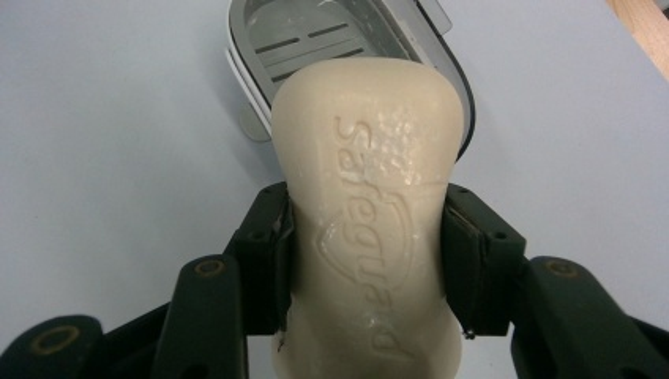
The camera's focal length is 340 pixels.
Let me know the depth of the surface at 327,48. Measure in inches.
~6.6 in
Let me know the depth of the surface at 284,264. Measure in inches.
~3.1 in
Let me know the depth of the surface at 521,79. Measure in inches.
~8.6 in
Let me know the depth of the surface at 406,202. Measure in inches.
~3.1 in
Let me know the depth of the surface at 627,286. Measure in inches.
~8.1 in
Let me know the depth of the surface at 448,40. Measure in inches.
~8.6 in
